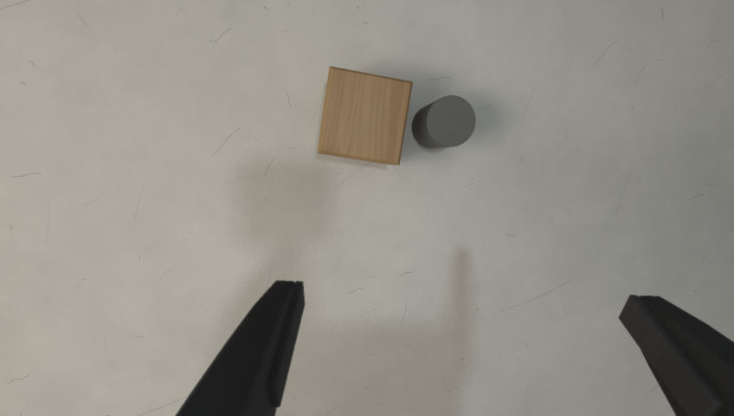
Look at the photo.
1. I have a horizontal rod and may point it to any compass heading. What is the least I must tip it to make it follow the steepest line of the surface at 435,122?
about 0 deg
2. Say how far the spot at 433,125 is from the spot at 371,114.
about 4.1 centimeters
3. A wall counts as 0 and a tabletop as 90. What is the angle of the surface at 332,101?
about 90 deg
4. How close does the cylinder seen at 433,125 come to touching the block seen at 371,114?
about 1.4 centimeters
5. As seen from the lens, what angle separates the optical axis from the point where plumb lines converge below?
about 10 deg
